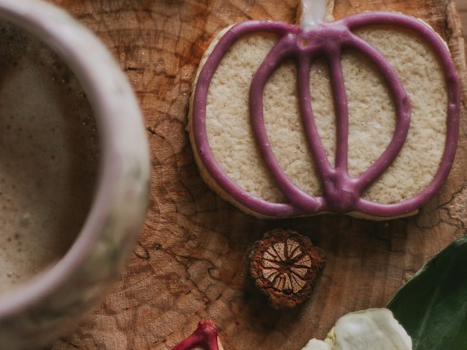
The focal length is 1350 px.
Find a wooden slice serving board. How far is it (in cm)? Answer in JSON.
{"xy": [161, 272], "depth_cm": 38.0}
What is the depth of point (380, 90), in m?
0.38
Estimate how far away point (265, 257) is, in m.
0.38
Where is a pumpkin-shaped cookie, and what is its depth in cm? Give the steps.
Location: (326, 110)
Edges: (189, 116), (457, 104)
Size in the image = √((457 − 189)² + (116 − 104)²) = 268 px
Real size ≈ 7.5 cm
Distance = focal length × real size / size in the image = 1350 × 7.5 / 268 = 37.8 cm
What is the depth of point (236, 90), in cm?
37.8
